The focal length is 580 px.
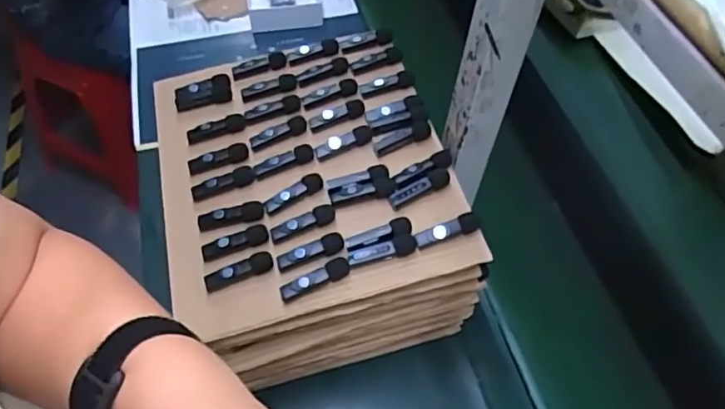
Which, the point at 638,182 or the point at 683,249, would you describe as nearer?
the point at 683,249

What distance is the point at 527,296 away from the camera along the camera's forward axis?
735 millimetres

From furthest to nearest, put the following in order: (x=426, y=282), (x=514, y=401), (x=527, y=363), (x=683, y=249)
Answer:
(x=683, y=249)
(x=527, y=363)
(x=514, y=401)
(x=426, y=282)

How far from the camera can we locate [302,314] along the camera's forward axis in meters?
0.54

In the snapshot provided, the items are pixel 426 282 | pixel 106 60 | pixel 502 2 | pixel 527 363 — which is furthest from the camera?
pixel 106 60

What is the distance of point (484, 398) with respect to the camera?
648 millimetres

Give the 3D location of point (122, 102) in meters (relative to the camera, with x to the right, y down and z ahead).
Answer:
(-0.559, -0.239, 1.337)

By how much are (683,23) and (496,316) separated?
0.43 m

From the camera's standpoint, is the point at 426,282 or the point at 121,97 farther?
the point at 121,97

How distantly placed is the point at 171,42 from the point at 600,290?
79.6cm

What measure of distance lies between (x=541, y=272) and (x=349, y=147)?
1.067 feet

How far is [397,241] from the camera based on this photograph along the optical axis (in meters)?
0.54

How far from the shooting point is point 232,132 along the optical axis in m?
0.65

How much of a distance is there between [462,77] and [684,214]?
49.8 centimetres

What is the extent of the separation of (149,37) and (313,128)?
1.714 ft

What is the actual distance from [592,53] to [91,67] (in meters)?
1.05

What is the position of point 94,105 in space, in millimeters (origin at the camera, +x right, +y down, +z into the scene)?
(-645, -238, 1379)

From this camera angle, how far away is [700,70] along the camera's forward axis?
33.7 cm

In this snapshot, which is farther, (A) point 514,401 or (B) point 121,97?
(B) point 121,97

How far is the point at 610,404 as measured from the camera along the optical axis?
73.5 cm

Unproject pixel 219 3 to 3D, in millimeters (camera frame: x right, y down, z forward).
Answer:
(-262, -367, 1048)

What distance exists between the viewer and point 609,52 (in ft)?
3.19

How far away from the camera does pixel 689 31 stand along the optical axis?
0.34 metres
